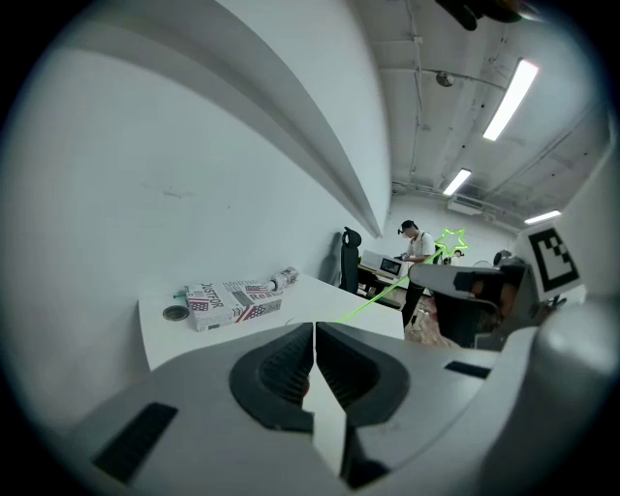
Question: depth of pixel 340,257
Use a full sentence.
Answer: The camera is separated from pixel 340,257 by 5.2 feet.

Question: I need the actual distance from pixel 331,244 to pixel 387,159, not the on-screen one. Use a full sentence.
Answer: Taking depth into account, pixel 331,244 and pixel 387,159 are 7.4 feet apart.

Question: Camera distance of pixel 331,244? Use a full sentence.
Answer: Pixel 331,244 is at a depth of 4.2 feet.

Question: Quick one: depth of pixel 269,287? Use a full sentence.
Answer: In camera coordinates, pixel 269,287 has a depth of 1.8 feet.

Question: Taking depth into account, what's the distance between pixel 340,257 and pixel 269,287? Use a full sentence.
Answer: Between pixel 340,257 and pixel 269,287, the distance is 3.8 feet.

Question: What's the camera's distance to pixel 387,159? Use a full sentence.
Answer: The distance from the camera to pixel 387,159 is 7.5 feet.

Question: pixel 432,326 or pixel 236,193 nearer to camera
Use a full sentence.
Answer: Between pixel 432,326 and pixel 236,193, the one that comes first in depth is pixel 236,193.

Question: Please tell me the depth of pixel 300,286 as seen from the camera. Use a full sentence.
Answer: The z-distance from the camera to pixel 300,286 is 2.3 feet.

